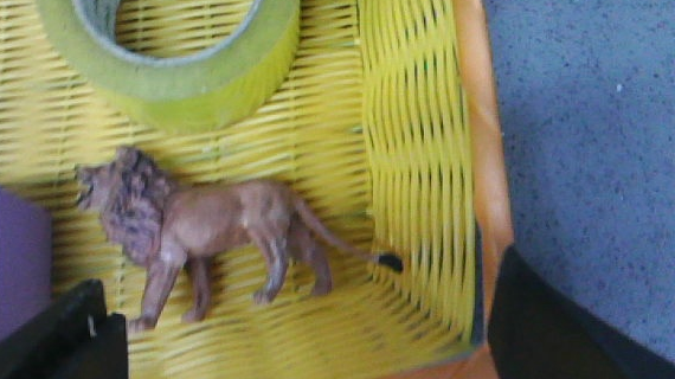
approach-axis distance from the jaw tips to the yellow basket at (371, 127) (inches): 6.5
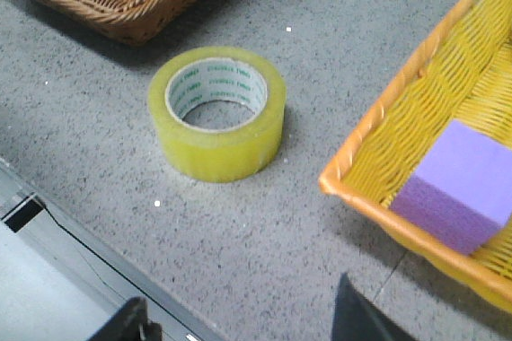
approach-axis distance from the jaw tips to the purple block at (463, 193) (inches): 6.2
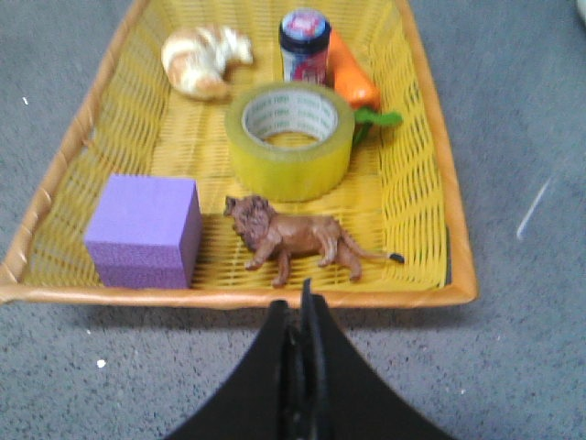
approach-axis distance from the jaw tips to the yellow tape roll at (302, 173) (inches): 9.6
